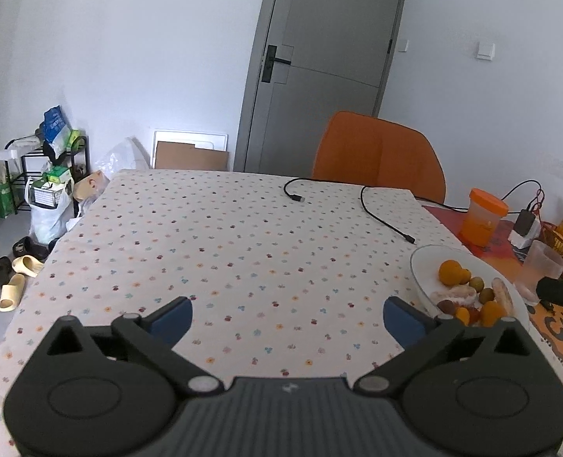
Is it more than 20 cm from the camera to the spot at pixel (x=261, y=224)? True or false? true
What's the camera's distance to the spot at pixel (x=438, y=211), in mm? about 689 mm
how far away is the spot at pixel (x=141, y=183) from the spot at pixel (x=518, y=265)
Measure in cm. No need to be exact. about 85 cm
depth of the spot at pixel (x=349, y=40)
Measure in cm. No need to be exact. about 154 cm
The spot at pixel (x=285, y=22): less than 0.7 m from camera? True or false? false
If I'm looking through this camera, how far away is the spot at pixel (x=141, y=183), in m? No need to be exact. about 0.51 m
